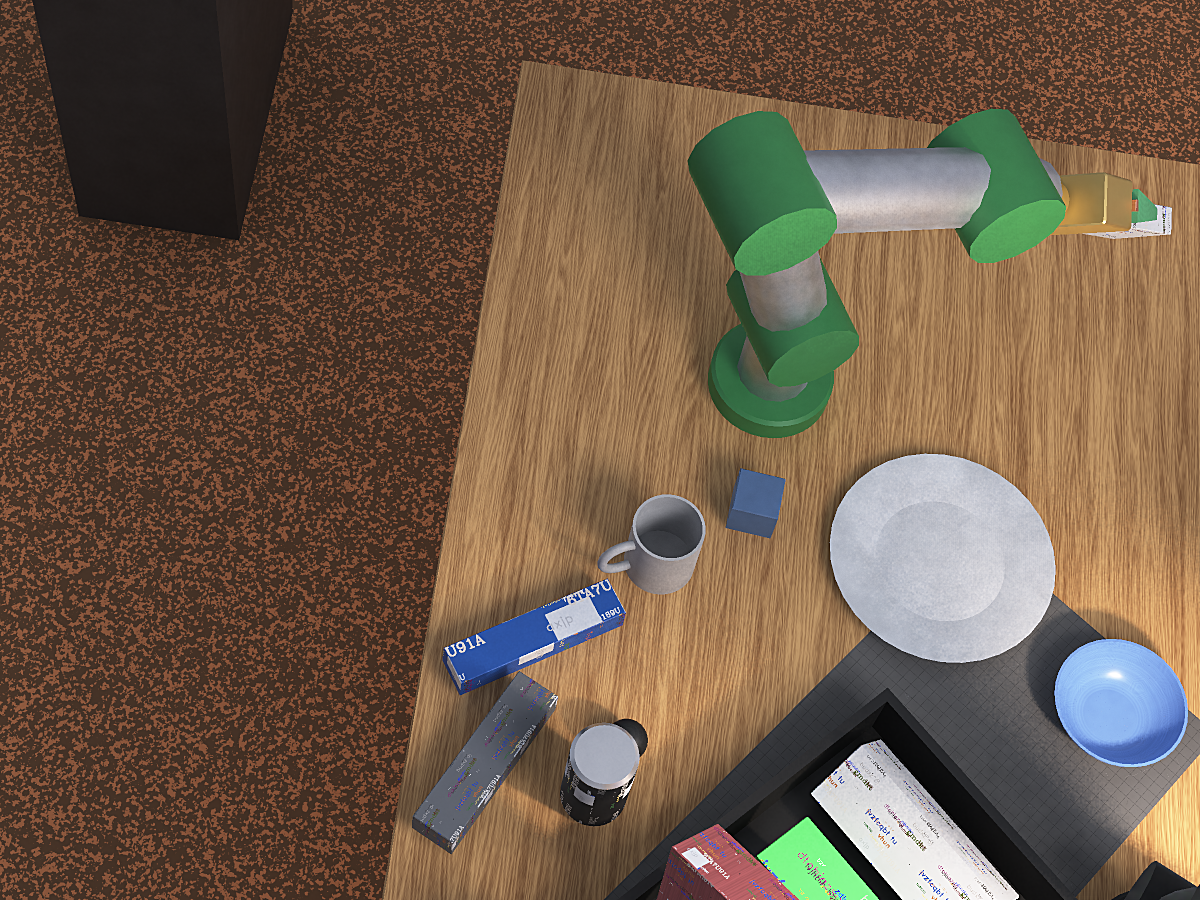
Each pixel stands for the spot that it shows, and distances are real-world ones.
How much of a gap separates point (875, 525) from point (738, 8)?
58.91 inches

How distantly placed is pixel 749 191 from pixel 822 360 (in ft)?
1.10

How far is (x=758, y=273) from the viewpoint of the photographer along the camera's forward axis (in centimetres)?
197.0

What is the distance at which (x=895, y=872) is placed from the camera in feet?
6.67

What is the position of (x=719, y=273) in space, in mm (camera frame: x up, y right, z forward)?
(199, 135, 2402)

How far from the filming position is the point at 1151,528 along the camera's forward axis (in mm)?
2304

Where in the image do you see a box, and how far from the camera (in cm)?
(533, 636), 214.0 cm

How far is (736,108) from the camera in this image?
251.0 centimetres

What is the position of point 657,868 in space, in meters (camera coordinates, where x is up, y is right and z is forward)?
(-0.393, 0.054, 2.000)

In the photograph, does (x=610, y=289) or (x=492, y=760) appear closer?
(x=492, y=760)

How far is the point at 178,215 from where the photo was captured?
125.06 inches

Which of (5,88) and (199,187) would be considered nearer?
(199,187)

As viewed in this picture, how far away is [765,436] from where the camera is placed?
230.3cm

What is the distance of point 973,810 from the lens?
207.8cm

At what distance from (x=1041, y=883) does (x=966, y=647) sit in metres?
0.27

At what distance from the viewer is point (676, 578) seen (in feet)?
7.16

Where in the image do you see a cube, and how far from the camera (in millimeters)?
[755,503], 2217 millimeters

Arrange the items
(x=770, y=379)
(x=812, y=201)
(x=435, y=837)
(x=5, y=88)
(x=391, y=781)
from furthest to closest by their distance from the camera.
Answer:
(x=5, y=88), (x=391, y=781), (x=770, y=379), (x=435, y=837), (x=812, y=201)

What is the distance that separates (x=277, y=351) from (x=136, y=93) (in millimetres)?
439
